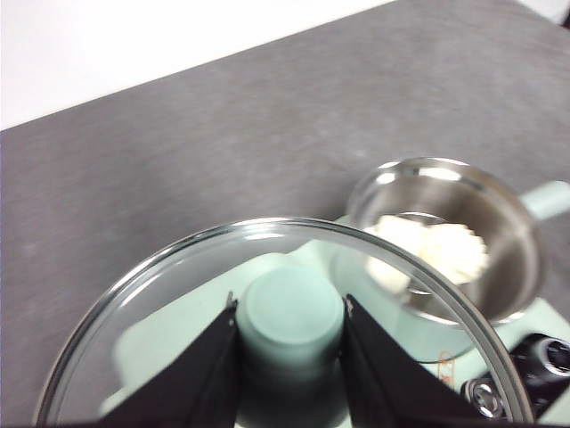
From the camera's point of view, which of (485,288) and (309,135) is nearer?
(485,288)

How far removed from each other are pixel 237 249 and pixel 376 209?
0.204 m

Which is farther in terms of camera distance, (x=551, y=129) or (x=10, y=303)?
(x=551, y=129)

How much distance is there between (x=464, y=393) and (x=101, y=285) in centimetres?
37.1

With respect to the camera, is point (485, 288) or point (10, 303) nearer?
point (485, 288)

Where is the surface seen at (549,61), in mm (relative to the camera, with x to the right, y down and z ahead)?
(449, -268, 707)

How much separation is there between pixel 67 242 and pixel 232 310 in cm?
40.4

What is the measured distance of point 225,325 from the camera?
100 mm

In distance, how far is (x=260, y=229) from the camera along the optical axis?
0.615 ft

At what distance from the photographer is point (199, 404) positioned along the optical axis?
74mm

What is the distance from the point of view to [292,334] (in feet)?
0.329

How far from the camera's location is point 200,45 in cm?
61.5

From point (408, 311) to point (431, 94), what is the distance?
531 millimetres

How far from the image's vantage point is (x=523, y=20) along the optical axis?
777mm

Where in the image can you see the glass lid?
(179, 293)

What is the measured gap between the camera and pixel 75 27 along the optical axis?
0.492 metres

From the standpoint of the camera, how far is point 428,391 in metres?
0.073

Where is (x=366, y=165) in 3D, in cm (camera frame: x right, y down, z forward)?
(10.0, -6.6, 54.1)
